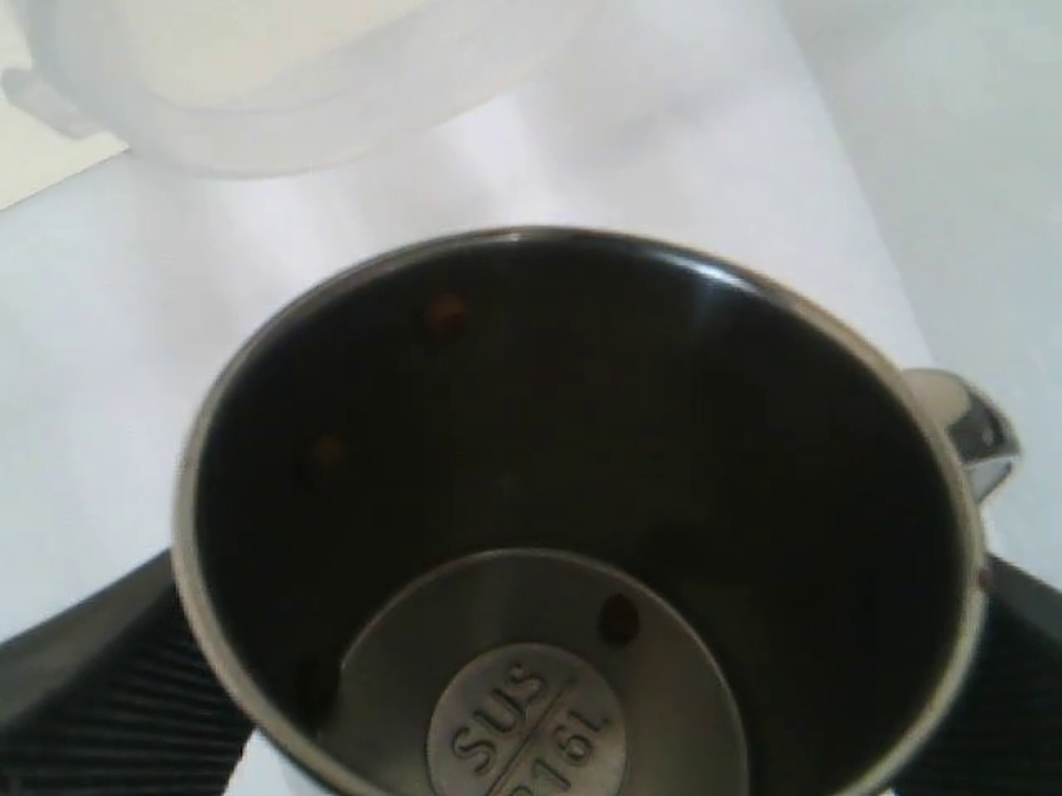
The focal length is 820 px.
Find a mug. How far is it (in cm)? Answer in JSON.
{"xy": [555, 509], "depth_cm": 14.8}
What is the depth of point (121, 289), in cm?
46.5
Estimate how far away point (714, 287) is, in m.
0.120
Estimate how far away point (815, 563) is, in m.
0.117
